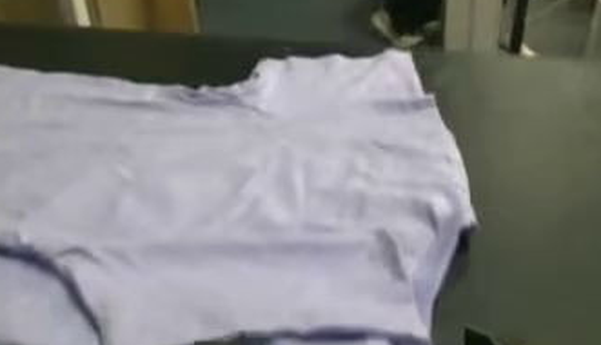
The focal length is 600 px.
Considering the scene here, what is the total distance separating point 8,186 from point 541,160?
0.375 m

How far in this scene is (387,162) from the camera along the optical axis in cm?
42.5

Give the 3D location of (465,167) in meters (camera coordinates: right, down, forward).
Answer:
(0.116, -0.003, 0.415)

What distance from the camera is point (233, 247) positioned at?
358 mm

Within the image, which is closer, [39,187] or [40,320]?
[40,320]

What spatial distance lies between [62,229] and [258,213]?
0.122 m

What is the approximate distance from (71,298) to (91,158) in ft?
0.487

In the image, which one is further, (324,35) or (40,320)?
(324,35)

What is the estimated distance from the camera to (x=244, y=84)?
544 millimetres

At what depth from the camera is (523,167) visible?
0.411 meters

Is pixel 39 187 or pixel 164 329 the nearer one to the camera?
pixel 164 329

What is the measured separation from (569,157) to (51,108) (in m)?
0.419

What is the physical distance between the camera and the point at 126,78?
57.8 cm

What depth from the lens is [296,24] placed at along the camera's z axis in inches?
123.09

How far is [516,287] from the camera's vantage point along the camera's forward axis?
0.317 m

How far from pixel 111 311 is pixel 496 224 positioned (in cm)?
22.9

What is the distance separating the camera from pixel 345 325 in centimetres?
29.3

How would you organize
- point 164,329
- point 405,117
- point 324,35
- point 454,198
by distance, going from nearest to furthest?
point 164,329, point 454,198, point 405,117, point 324,35

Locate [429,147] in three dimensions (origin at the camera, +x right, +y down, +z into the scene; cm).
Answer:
(9.4, -1.8, 43.5)

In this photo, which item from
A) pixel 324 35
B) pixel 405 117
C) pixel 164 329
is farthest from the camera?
pixel 324 35

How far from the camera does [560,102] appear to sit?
1.591 ft

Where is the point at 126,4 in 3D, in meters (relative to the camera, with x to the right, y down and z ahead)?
(-0.684, -0.658, 2.424)

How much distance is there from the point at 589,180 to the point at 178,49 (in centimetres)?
41.4
